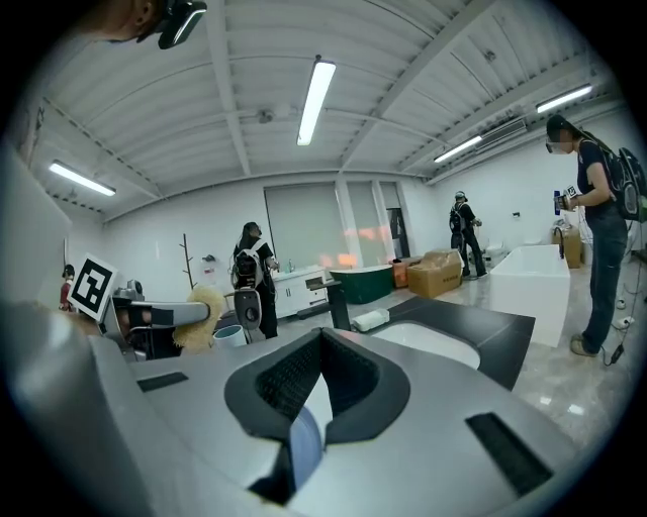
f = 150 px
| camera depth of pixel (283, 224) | 10 feet |
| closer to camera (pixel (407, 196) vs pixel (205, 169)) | Pixel (205, 169) |
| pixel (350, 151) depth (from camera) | 8 feet |
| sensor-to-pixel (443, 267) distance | 7 feet |
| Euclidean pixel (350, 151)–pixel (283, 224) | 6 feet |
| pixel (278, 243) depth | 9 feet |
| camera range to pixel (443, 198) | 12 feet |
